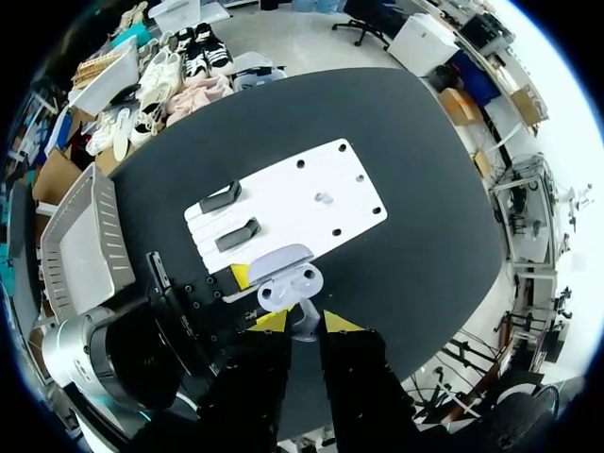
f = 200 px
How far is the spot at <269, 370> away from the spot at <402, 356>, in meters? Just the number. 0.391
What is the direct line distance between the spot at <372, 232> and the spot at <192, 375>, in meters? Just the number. 0.318
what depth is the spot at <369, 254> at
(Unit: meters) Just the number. 0.321
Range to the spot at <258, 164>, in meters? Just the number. 0.301
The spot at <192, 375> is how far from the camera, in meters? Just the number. 0.117
